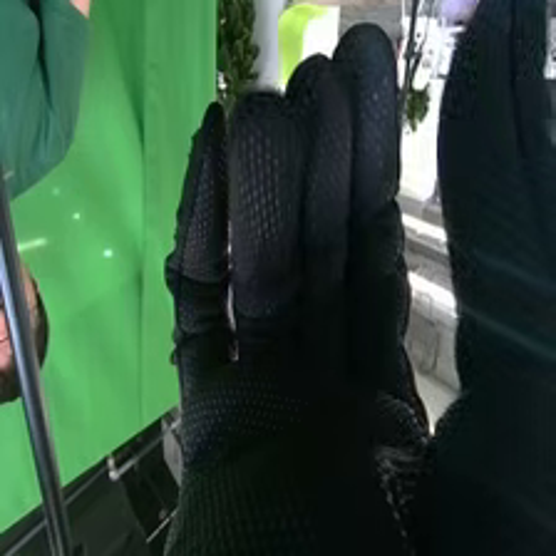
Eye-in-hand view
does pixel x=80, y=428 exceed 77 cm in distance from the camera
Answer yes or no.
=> Yes
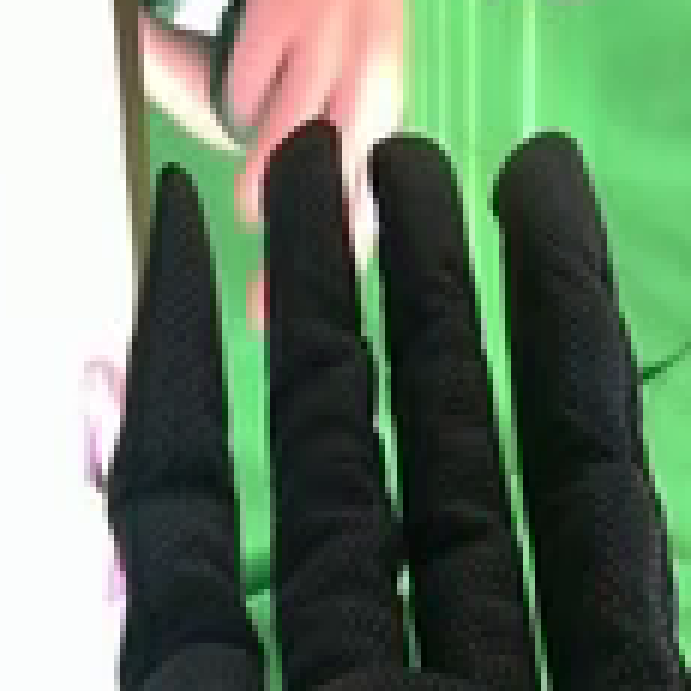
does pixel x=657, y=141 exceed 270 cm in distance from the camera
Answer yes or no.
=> No
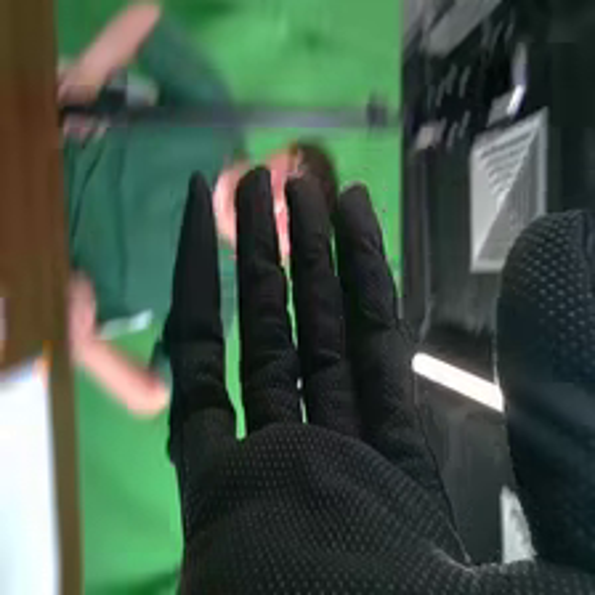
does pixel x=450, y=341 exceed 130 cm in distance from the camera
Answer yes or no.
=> Yes
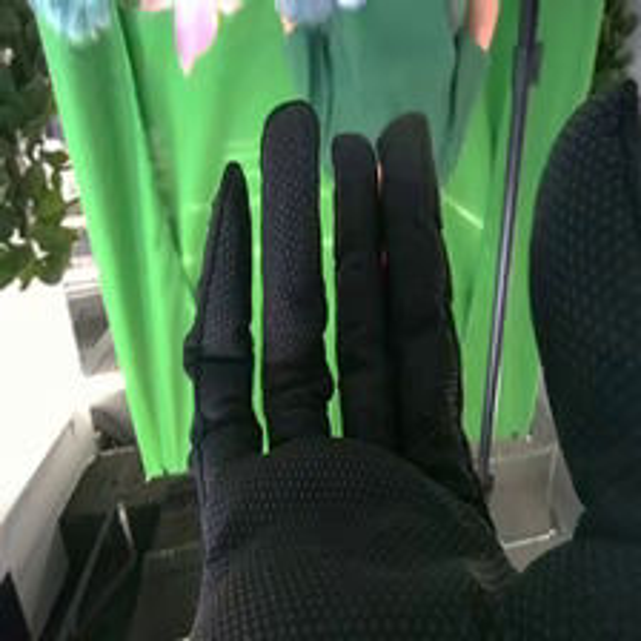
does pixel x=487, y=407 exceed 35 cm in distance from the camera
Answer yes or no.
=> Yes
